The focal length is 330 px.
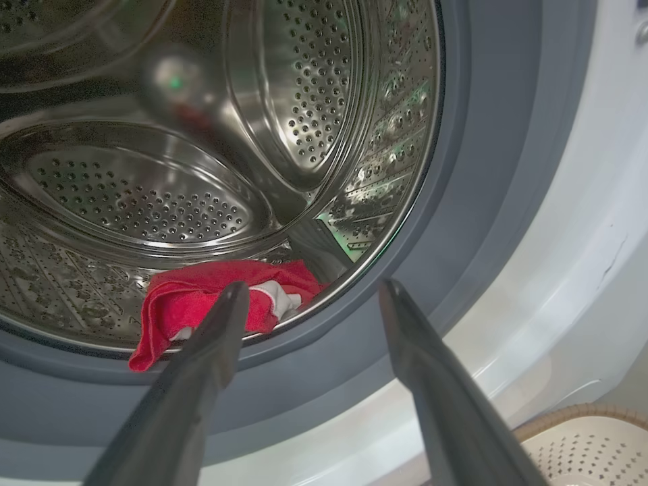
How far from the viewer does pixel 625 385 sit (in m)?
0.432

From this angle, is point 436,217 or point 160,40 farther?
point 160,40

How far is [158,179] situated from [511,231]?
0.432 m

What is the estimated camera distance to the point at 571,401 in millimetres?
353

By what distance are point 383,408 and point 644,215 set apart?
197 mm

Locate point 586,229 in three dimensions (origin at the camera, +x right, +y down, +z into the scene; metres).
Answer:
(0.152, -0.008, 0.192)

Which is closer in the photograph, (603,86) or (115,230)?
(603,86)

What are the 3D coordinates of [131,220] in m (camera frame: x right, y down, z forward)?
(-0.277, -0.032, 0.462)

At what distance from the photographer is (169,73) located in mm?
389

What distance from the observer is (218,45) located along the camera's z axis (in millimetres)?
385

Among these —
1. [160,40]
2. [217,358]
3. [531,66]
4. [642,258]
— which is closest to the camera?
[217,358]

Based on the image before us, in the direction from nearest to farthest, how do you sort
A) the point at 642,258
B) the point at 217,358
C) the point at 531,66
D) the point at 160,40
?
the point at 217,358
the point at 531,66
the point at 642,258
the point at 160,40

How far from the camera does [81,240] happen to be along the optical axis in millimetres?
417

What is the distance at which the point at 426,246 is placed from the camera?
22.0 cm

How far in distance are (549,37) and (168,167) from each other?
0.434 m

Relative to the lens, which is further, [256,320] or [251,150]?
[251,150]

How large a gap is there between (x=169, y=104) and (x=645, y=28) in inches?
16.97

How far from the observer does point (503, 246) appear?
6.95 inches

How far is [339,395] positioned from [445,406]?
0.514 ft

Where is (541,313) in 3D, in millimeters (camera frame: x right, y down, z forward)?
(150, 49, 226)

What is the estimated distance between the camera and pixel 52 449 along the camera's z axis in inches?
5.85

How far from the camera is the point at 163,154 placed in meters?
0.432

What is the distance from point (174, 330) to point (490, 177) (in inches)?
8.76
